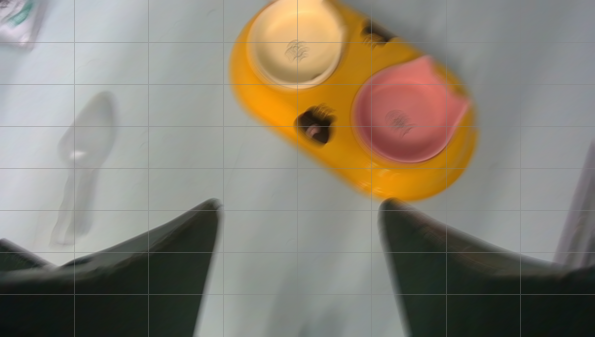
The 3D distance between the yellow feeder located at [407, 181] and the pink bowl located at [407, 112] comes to 0.095m.
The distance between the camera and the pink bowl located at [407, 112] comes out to 0.404m.
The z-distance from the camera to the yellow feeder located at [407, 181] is 0.379m.
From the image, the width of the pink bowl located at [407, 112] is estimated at 0.127m.
